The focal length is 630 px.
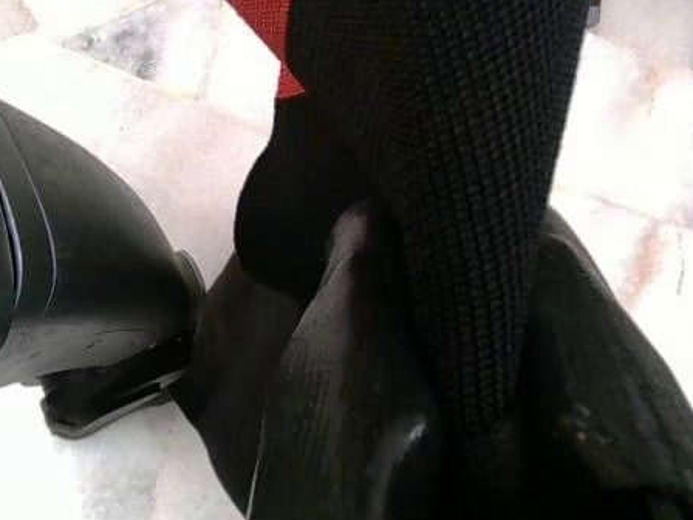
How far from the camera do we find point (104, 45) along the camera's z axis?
30.05 inches

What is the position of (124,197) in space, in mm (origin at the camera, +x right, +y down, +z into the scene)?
(-88, -25, 244)

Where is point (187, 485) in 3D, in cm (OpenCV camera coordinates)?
(-16.3, 23.1, 64.5)

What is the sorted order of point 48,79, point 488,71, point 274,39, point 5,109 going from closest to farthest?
point 488,71, point 274,39, point 5,109, point 48,79

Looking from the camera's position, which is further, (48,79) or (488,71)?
(48,79)

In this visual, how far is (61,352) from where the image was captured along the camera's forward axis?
21.5 cm

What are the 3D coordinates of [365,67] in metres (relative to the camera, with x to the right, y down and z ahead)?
(0.002, -0.020, 0.064)

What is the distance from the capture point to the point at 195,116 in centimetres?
76.3

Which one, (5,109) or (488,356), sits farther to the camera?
(5,109)

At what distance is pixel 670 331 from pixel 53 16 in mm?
900

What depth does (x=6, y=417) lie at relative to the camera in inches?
24.57

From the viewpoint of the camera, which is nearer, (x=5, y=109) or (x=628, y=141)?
(x=5, y=109)

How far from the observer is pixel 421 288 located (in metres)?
0.06

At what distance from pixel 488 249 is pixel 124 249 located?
19.9 cm

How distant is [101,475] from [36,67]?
48.2 centimetres

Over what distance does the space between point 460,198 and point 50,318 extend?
163 mm

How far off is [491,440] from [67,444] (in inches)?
26.20

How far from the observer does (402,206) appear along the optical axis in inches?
2.44

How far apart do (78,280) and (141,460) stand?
503 mm

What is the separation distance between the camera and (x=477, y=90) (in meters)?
0.06

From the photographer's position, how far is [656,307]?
843 millimetres

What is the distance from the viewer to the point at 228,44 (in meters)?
0.80

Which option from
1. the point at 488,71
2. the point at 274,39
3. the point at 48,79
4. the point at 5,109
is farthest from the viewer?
the point at 48,79
